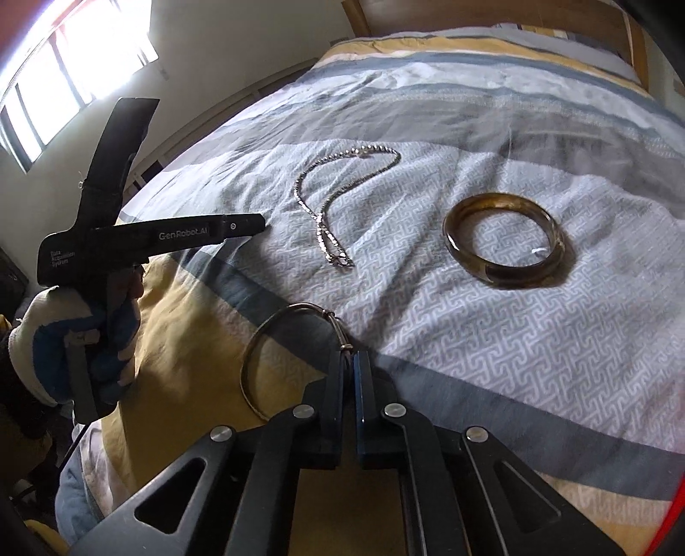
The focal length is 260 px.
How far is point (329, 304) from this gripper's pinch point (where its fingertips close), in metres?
0.035

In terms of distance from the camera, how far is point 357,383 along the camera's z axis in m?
0.093

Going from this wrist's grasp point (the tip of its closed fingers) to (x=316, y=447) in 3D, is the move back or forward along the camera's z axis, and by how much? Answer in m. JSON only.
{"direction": "back", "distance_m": 0.061}

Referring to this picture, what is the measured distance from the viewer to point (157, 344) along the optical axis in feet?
0.560

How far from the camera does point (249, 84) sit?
4.017ft

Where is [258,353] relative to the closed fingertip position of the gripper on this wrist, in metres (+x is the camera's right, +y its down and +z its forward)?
(-0.052, -0.002, 0.011)

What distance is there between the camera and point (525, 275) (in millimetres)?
112

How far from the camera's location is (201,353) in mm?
149

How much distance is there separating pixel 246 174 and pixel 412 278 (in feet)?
0.854

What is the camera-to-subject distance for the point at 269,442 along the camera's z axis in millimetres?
64

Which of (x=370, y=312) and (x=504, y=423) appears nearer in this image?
(x=504, y=423)

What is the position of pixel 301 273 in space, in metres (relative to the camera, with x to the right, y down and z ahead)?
(-0.029, -0.012, 0.164)

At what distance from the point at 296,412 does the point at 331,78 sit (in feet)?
3.205

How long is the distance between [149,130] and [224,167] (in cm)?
123.0

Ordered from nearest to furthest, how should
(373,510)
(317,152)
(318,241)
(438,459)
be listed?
(438,459), (373,510), (318,241), (317,152)

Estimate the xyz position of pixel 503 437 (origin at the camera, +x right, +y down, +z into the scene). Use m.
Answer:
(0.060, 0.056, 0.078)

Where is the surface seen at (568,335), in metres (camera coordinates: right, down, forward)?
(0.098, 0.019, 0.086)

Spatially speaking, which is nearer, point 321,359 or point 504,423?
point 504,423

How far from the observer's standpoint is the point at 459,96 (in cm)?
27.5

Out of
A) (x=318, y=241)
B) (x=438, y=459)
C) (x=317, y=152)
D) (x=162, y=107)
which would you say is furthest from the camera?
(x=162, y=107)

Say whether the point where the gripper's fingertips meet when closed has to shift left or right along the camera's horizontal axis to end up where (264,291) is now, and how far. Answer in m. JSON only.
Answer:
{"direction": "left", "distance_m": 0.055}

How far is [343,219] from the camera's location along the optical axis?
0.594 ft

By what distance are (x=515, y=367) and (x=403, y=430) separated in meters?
0.058

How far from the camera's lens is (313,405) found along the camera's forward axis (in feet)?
0.280

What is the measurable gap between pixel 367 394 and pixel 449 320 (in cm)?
5.4

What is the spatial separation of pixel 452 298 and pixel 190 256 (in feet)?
0.773

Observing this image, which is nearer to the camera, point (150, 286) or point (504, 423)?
point (504, 423)
